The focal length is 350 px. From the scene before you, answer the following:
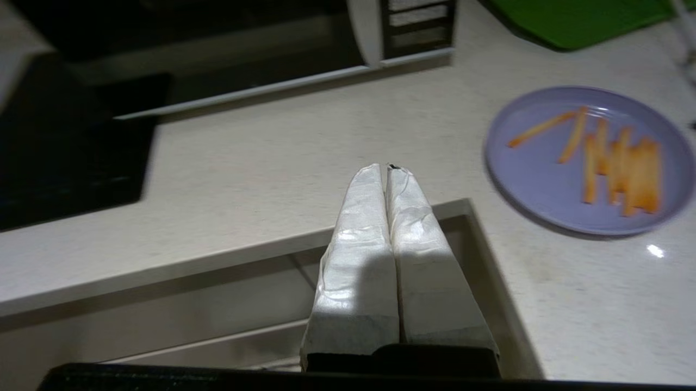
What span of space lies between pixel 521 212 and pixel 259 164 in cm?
30.4

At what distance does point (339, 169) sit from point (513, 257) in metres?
0.21

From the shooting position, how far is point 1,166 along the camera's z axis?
0.53 meters

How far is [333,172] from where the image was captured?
0.41 m

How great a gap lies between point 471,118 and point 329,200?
197 millimetres

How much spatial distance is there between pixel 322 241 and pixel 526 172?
0.774ft

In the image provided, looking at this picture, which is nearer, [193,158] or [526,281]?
[526,281]

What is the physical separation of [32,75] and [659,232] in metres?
1.00

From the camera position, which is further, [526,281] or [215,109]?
[215,109]

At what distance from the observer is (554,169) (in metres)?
0.38

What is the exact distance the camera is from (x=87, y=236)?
0.43 meters

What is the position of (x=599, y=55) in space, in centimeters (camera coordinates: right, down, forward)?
(32.1, -18.3, 44.8)

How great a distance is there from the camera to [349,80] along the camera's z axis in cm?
48.6

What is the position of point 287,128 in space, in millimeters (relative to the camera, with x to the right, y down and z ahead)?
(-83, -89, 458)

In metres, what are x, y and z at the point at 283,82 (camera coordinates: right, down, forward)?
(-0.093, -0.157, 0.480)

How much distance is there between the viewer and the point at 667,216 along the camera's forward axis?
0.32m

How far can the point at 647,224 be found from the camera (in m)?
0.33

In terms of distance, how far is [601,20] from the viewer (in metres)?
0.49

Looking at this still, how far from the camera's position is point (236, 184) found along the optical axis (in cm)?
42.8

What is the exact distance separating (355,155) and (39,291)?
0.40 m

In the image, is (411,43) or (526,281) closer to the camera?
(526,281)
